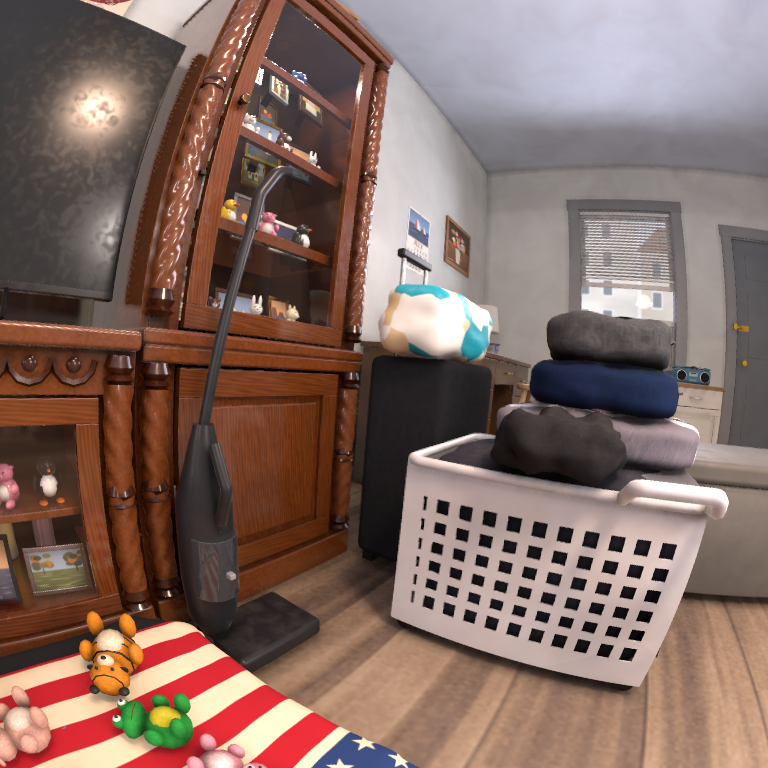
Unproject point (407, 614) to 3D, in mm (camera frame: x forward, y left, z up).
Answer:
(769, -54, -534)

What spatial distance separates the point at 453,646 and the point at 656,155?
381.2 cm

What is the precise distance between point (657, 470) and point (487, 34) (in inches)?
98.41

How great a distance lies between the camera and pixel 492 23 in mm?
1463

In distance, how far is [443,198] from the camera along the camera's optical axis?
2631 mm

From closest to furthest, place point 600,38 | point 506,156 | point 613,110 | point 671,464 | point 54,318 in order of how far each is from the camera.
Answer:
1. point 671,464
2. point 54,318
3. point 600,38
4. point 613,110
5. point 506,156

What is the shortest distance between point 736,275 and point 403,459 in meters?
3.362

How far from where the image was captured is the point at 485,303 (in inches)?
137.29

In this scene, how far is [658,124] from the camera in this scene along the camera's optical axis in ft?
6.307

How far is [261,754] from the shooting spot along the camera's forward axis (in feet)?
0.971

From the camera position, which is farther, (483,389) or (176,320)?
(483,389)

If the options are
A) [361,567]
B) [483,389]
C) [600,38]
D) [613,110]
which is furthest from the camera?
[613,110]

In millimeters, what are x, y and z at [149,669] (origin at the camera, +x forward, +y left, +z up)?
(391, 363, -442)

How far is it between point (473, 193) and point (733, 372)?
2816 millimetres

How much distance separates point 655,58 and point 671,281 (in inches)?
72.93

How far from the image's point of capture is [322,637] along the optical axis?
2.403 ft

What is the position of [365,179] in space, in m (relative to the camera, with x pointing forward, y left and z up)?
(1.095, 0.059, 0.654)

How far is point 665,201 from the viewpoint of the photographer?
2.469 m

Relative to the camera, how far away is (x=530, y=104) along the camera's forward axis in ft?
7.207

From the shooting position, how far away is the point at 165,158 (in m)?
0.618

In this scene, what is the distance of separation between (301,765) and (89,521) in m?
0.533

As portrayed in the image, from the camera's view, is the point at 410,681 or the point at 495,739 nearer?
the point at 495,739
